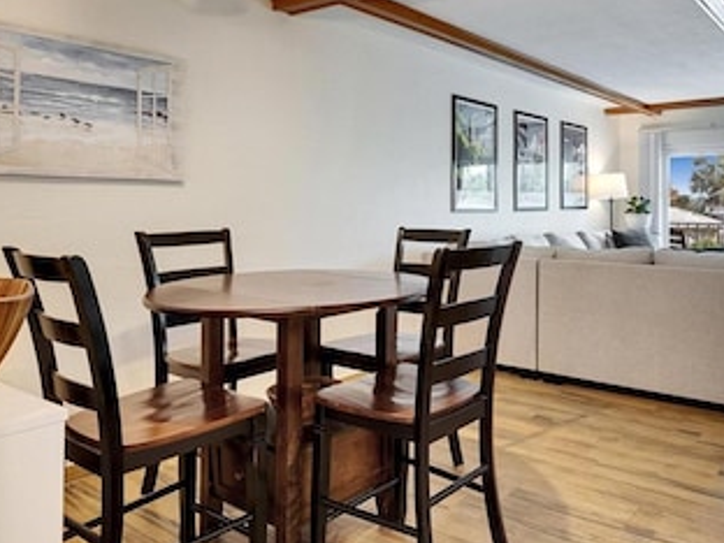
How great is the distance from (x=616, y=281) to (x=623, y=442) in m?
0.96

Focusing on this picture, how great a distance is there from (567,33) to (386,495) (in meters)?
3.22

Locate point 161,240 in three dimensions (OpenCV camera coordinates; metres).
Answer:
(-0.75, -0.14, 2.68)

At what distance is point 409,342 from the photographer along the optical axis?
2826 mm

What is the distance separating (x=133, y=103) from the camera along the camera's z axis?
10.3 feet

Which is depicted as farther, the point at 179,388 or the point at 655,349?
the point at 655,349

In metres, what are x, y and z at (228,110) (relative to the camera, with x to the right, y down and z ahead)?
(-0.69, -0.89, 3.54)

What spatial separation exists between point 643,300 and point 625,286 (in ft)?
0.43

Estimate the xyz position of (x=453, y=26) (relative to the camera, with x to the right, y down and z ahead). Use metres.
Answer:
(0.63, -1.69, 4.11)

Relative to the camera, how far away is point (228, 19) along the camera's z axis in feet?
11.4

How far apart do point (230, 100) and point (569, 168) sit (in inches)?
168

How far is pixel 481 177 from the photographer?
5.31 meters

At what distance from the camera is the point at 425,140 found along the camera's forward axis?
4.74 m

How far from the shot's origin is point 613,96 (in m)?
6.09

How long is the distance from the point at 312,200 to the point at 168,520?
6.47 ft

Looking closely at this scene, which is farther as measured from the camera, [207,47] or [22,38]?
[207,47]

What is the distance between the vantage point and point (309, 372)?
230 cm

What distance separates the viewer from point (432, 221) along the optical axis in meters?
4.87

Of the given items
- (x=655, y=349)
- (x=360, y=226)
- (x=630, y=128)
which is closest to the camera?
(x=655, y=349)

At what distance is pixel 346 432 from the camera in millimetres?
2235

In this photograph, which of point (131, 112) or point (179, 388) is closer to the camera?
point (179, 388)

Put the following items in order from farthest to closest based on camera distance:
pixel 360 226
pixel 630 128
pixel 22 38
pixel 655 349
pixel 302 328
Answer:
pixel 630 128 → pixel 360 226 → pixel 655 349 → pixel 22 38 → pixel 302 328

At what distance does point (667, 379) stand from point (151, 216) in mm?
2832
